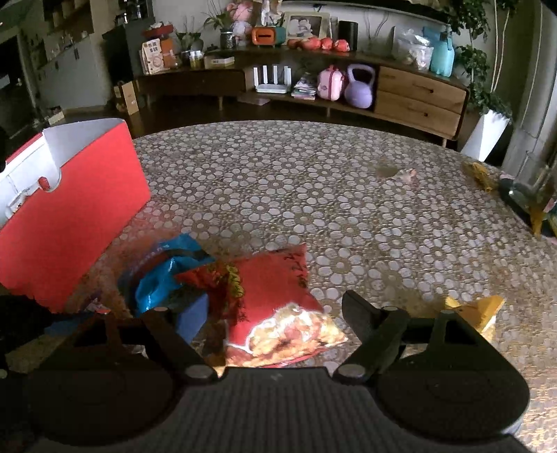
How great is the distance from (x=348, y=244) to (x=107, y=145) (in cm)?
26.6

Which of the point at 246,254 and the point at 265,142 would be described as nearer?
the point at 246,254

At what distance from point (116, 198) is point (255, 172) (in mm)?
176

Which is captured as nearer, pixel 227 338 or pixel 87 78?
pixel 227 338

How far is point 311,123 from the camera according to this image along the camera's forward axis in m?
0.438

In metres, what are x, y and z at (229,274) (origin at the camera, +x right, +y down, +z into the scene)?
(-0.027, 0.025, 0.153)

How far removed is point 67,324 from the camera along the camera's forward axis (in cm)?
13.8

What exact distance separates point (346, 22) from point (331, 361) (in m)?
1.772

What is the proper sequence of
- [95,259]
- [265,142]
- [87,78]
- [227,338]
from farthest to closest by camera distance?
[87,78], [265,142], [95,259], [227,338]

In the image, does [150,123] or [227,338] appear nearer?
[227,338]

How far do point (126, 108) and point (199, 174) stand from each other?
7.730 feet

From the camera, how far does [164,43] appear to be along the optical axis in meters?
1.691

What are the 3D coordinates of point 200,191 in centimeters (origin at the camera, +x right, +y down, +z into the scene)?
(-9.3, -5.2, 31.2)

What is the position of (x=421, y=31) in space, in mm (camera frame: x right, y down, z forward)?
(907, -1252, 1061)

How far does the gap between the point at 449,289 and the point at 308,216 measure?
0.164 meters

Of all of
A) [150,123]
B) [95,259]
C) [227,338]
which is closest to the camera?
[227,338]

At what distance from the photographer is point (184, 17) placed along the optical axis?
1582mm

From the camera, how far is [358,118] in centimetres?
158.6

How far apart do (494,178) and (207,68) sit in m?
1.857

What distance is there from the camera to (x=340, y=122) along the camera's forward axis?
154.3 cm

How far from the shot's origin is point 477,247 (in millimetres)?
233

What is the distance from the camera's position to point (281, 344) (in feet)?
0.469

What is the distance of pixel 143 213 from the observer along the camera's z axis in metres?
0.290
